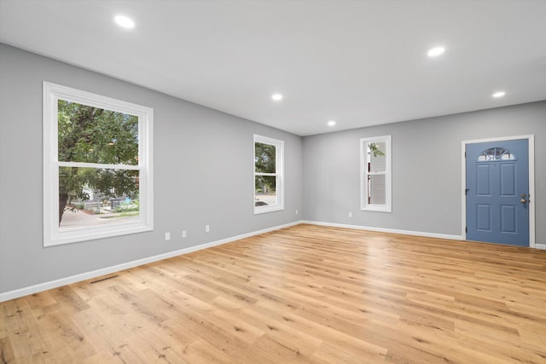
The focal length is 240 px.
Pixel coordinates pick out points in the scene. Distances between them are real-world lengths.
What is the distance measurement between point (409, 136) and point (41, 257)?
22.3 ft

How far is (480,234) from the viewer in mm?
4961

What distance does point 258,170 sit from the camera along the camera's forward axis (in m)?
6.11

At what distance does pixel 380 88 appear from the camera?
3818mm

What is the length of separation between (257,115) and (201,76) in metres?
2.03

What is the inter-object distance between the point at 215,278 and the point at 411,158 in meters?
5.03

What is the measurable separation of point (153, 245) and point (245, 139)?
9.57 feet

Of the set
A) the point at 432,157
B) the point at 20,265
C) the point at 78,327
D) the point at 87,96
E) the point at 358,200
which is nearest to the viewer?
the point at 78,327

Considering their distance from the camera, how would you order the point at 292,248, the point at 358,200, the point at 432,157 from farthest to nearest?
the point at 358,200, the point at 432,157, the point at 292,248

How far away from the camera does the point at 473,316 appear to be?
2197 mm

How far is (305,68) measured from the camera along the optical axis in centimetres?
317

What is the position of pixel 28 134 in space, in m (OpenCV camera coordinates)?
(-2.72, -0.53, 2.72)

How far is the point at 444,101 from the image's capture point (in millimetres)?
4441

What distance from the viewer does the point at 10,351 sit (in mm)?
1785

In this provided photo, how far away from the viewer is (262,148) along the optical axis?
20.6 ft

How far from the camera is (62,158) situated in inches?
120

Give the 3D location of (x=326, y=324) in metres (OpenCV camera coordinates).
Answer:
(0.46, 1.22, 2.09)

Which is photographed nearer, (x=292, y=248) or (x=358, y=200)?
(x=292, y=248)

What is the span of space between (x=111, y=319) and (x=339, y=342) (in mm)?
2000

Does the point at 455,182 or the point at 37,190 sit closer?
the point at 37,190

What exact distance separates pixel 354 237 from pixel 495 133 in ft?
11.3

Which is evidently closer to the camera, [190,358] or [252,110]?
[190,358]

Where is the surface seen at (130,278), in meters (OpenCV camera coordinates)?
(-1.85, 1.25, 3.15)
